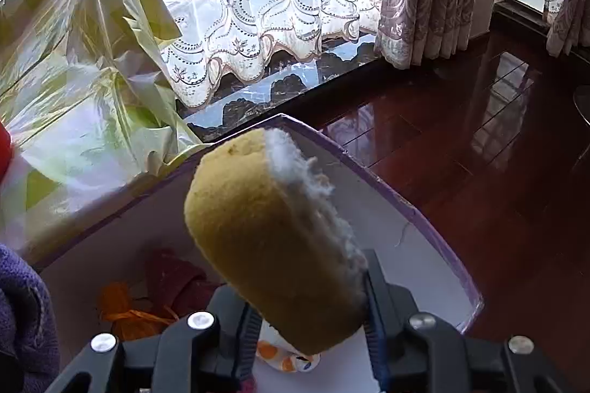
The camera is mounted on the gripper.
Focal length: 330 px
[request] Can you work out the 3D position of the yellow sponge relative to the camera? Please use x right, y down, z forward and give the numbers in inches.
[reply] (-0.4, 0.4, 2.8)
